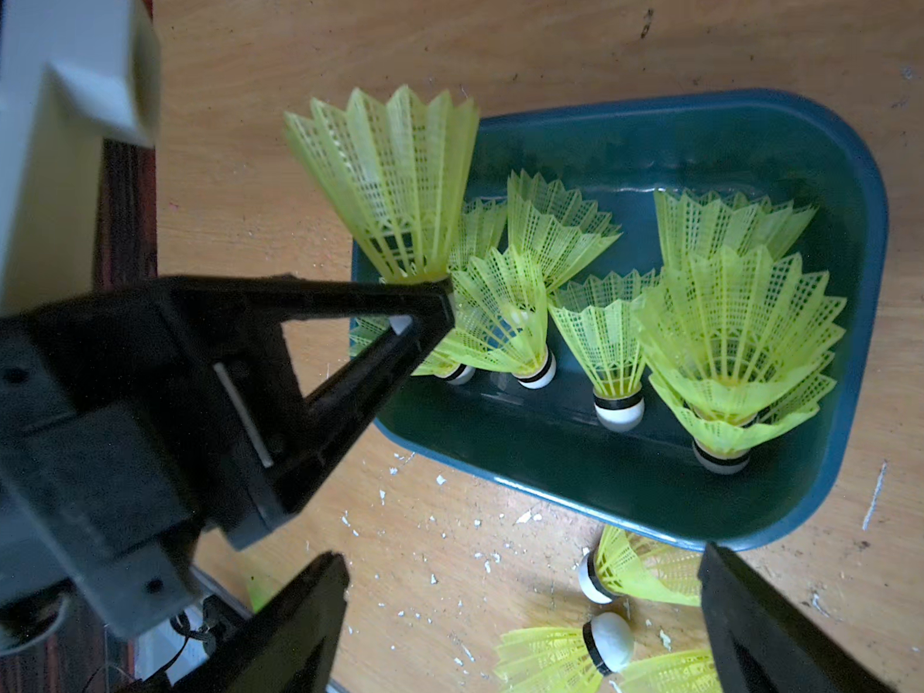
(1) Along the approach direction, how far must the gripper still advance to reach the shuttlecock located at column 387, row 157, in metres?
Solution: 0.100 metres
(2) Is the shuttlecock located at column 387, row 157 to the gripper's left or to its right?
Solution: Left
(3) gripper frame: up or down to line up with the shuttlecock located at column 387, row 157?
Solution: Up
